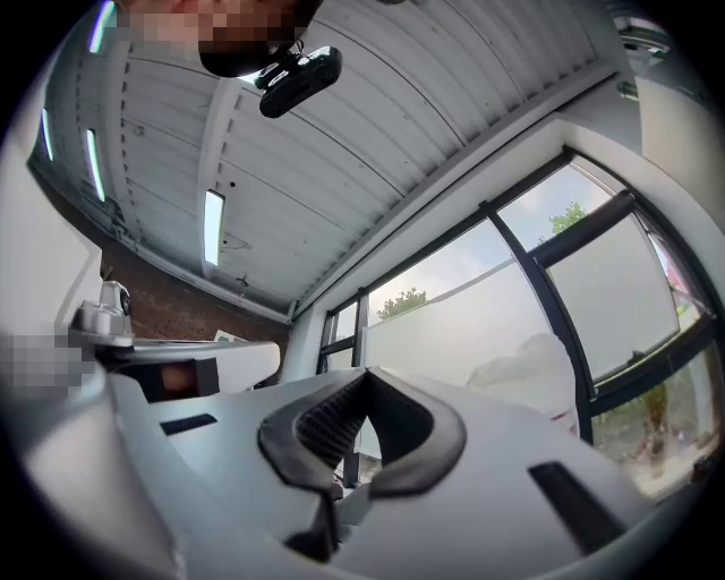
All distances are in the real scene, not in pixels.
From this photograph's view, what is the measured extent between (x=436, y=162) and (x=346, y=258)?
1.413m

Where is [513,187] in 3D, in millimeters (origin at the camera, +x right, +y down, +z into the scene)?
(1194, -784, 1017)

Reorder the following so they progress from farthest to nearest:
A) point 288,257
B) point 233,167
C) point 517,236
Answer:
1. point 288,257
2. point 233,167
3. point 517,236

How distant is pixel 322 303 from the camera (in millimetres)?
2660

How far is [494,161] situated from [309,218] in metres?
1.785

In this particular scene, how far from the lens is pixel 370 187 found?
147.0cm

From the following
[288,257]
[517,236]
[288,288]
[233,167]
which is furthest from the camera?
[288,288]

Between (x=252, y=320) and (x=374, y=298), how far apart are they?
242.9cm

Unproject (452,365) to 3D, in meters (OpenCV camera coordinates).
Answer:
(0.571, 0.549, 1.006)

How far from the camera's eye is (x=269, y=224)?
5.919 ft

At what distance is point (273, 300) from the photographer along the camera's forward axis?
3269 mm

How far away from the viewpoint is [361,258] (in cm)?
196.3

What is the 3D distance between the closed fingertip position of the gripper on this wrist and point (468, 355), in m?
1.146

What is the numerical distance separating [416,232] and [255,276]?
8.747 feet

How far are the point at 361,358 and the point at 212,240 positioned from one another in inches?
85.30

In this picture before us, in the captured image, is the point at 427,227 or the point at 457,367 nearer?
the point at 457,367

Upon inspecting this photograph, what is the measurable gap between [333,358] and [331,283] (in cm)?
106.7

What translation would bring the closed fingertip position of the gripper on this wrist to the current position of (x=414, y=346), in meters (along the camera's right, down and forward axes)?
(0.393, 0.463, 1.222)

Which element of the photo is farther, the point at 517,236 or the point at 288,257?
the point at 288,257

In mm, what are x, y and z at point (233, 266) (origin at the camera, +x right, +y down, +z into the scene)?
(-2244, -282, 2430)

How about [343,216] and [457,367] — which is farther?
[343,216]

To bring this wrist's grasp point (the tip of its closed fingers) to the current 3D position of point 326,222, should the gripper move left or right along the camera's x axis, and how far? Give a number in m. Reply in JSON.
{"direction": "left", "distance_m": 0.440}

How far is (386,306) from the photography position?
1.830 meters

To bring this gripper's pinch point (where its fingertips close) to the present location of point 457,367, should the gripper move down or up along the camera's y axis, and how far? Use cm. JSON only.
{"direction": "down", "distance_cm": 49.9}

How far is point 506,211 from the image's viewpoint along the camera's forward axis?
107.6 centimetres

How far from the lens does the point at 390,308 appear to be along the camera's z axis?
1.769m

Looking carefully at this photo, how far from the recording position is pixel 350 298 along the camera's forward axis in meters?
2.490
